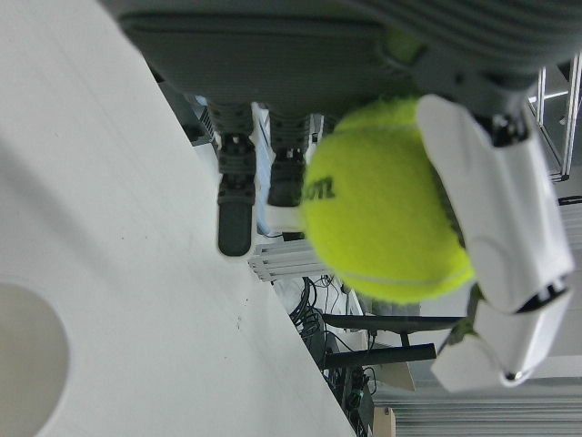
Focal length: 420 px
the ball @ (382, 218) camera range: 10.0 centimetres
the surface at (251, 48) distance from lens: 8.2 centimetres
Euclidean distance the surface at (476, 66) to the surface at (251, 48): 4.2 centimetres
the surface at (552, 274) depth: 7.9 centimetres
depth excess of the surface at (535, 308) over the surface at (476, 66): 2.1 centimetres
